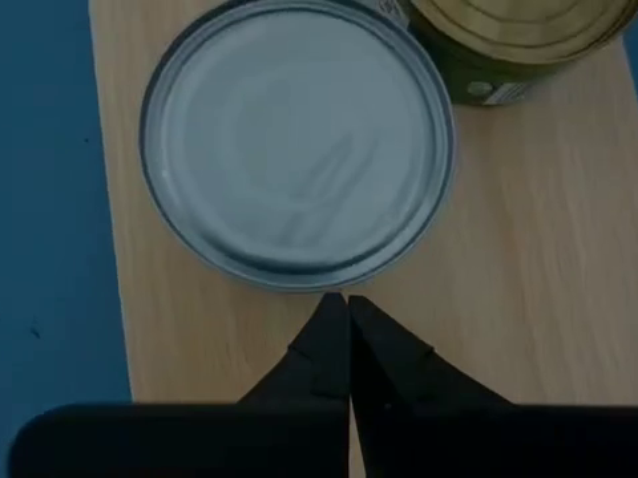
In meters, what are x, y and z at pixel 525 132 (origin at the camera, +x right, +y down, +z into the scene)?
(0.079, -0.041, 0.165)

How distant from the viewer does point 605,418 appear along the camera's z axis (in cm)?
3.6

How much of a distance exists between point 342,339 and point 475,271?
9.3 centimetres

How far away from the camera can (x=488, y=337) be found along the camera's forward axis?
15.4 centimetres

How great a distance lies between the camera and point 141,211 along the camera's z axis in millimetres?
152

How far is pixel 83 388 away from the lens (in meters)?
0.174

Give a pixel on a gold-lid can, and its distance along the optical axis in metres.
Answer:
(523,37), 0.134 metres

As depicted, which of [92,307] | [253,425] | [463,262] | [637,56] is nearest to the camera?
[253,425]

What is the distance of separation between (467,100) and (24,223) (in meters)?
0.188

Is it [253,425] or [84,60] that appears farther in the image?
[84,60]

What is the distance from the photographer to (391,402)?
0.067 meters

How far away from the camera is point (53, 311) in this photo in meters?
0.177

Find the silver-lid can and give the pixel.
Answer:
(298, 140)

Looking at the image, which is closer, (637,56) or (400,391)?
(400,391)

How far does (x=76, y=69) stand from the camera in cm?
19.2

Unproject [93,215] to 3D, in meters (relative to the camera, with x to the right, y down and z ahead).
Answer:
(-0.097, -0.010, 0.184)

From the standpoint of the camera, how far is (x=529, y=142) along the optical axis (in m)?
0.164

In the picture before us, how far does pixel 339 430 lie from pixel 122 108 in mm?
152

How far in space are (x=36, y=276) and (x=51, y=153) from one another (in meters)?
0.054
